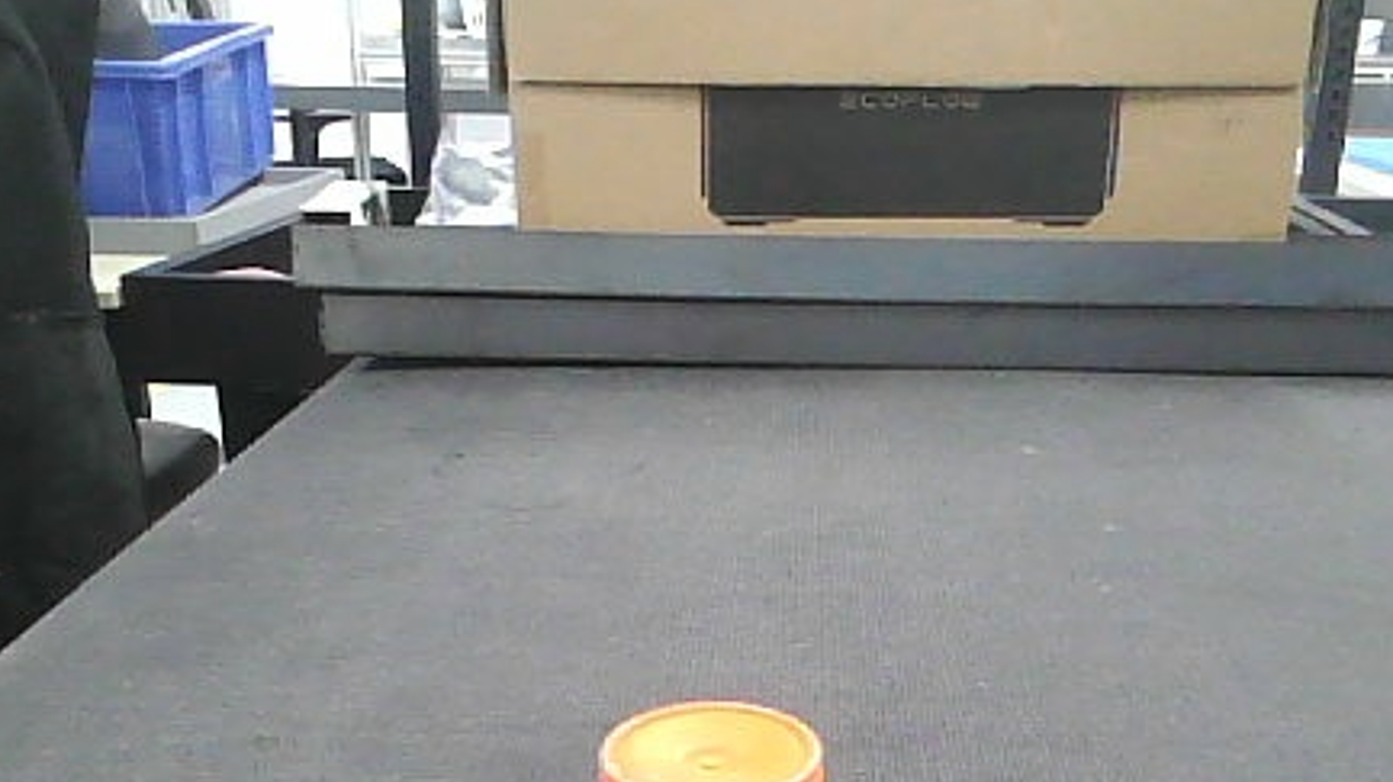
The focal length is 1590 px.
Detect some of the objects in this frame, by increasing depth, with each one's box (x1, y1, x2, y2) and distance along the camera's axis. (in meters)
1. cardboard box: [512, 84, 1303, 241]; 0.923 m
2. blue plastic crate: [84, 23, 273, 216]; 1.483 m

